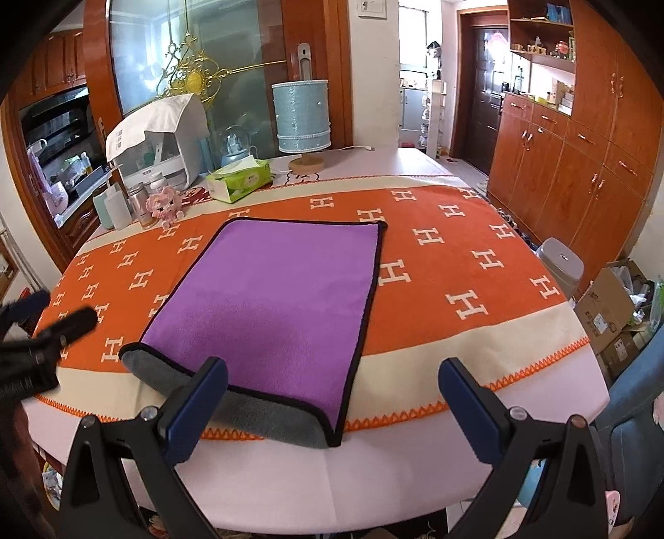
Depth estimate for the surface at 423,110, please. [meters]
The surface at 423,110 sits about 2.529m away.
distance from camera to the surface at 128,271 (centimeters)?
It's about 39.3cm away.
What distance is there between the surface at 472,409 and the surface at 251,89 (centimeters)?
Roughly 89.7cm.
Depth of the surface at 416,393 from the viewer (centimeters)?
Roughly 23.1cm.
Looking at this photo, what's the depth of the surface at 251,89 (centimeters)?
It's about 59.4cm away.
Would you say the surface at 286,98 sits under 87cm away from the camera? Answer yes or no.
yes
